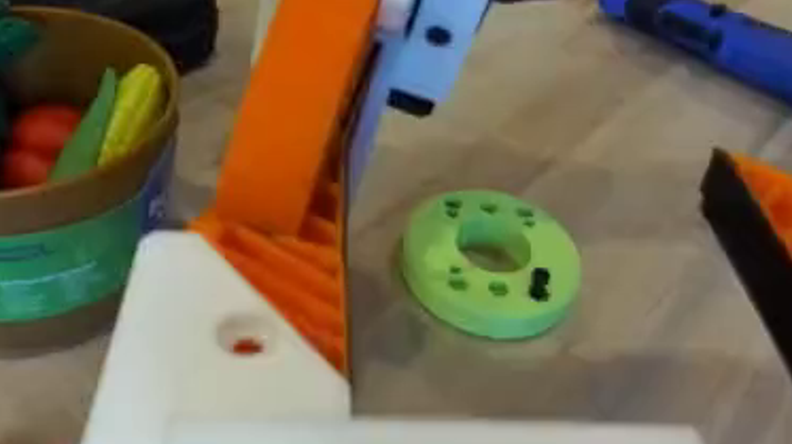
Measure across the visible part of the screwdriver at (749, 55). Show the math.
Actual size ≈ 4.5 cm
Endpoints: (741, 80), (762, 22)
Size in pixels = √((762 - 741)² + (80 - 22)²) = 62 px
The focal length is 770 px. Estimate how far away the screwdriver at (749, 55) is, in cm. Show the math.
Depth = focal length · actual size / size in pixels = 770 · 4.5 / 62 = 55.9 cm
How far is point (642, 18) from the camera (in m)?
0.612
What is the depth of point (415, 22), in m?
0.232
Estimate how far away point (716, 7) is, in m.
0.587
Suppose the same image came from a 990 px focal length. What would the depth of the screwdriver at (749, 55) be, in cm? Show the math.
Depth = focal length · actual size / size in pixels = 990 · 4.5 / 62 = 71.9 cm
